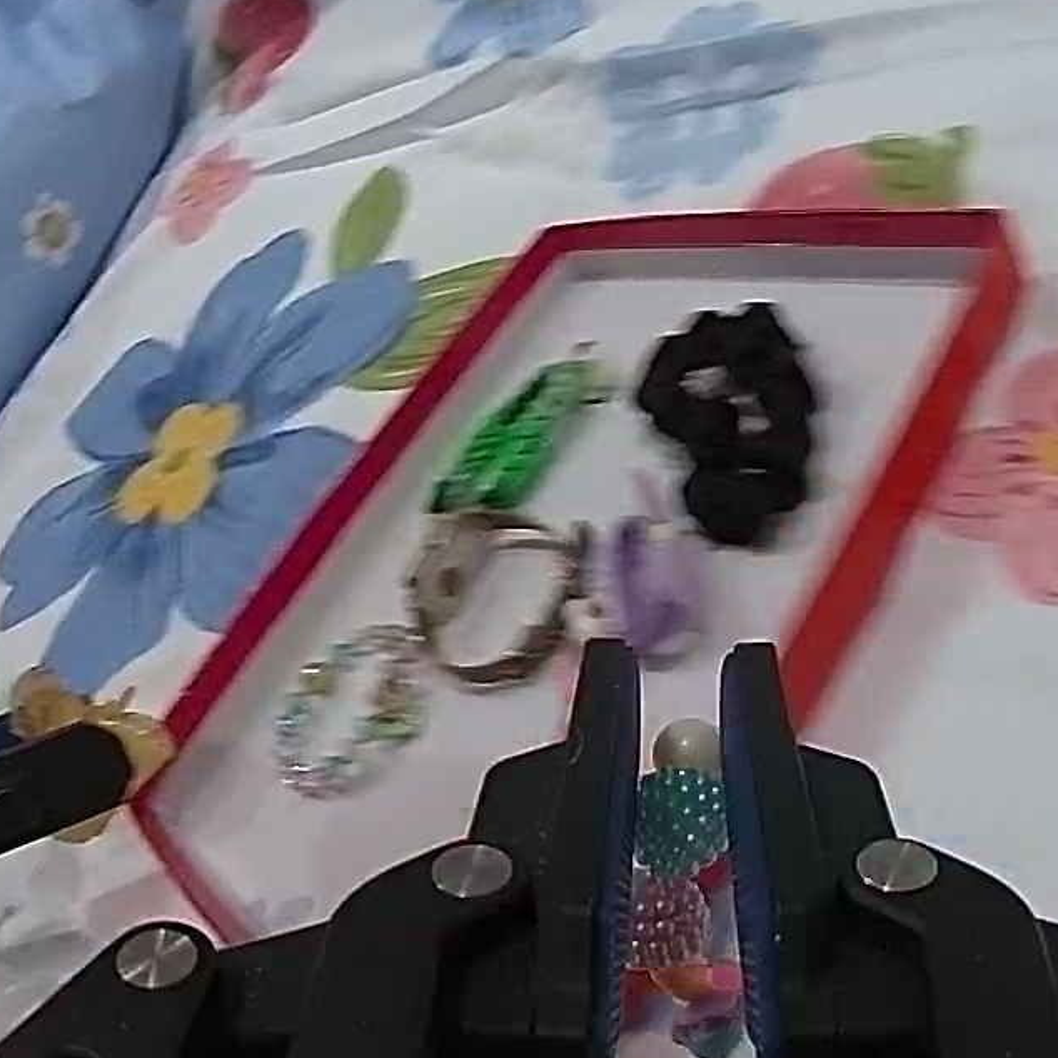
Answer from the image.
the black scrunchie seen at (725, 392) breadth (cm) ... 4.2
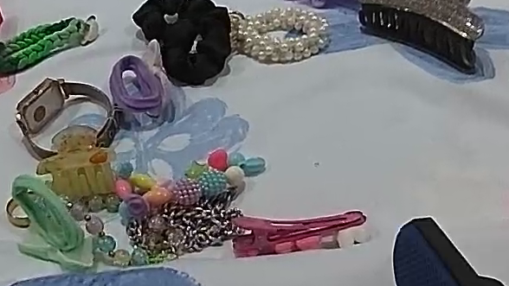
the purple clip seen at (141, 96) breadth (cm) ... 3.2
